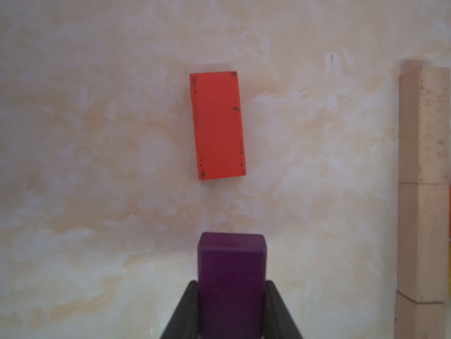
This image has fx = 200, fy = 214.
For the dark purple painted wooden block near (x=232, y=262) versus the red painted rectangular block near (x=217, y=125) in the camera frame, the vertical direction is down.
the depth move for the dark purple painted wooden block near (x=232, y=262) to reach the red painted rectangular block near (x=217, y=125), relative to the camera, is farther
